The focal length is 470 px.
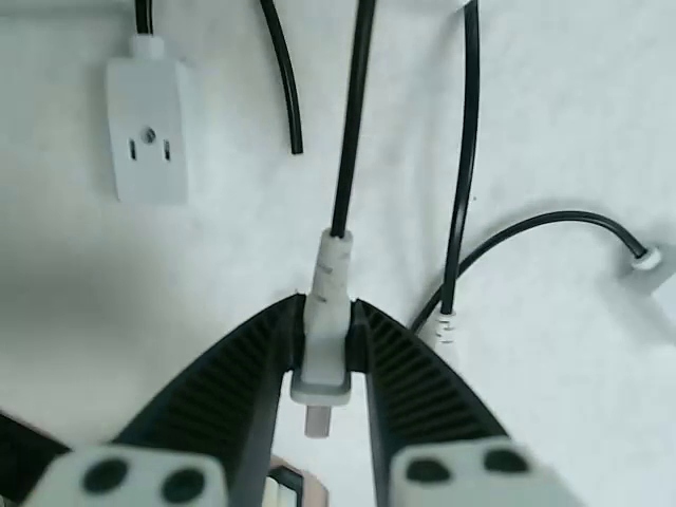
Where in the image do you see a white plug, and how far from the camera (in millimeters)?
(322, 338), 127 millimeters

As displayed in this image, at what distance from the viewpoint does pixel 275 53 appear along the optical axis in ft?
0.573

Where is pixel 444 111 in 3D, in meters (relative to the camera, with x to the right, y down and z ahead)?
(0.037, -0.055, 0.183)

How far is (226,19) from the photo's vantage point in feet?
0.556

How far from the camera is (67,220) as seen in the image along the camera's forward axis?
192 mm

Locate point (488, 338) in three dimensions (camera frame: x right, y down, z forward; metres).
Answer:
(0.065, 0.039, 0.218)

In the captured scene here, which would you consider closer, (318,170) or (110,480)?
(110,480)

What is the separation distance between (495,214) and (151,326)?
156 millimetres

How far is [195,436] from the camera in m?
0.083

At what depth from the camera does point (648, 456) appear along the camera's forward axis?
9.58 inches

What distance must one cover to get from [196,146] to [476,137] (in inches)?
4.22

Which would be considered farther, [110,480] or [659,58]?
[659,58]

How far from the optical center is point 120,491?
68 millimetres

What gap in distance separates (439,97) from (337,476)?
0.186 metres

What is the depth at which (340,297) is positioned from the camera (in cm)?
12.6

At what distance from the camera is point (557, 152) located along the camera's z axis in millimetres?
190

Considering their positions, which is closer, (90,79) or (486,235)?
(90,79)

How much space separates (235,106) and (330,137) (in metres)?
0.038
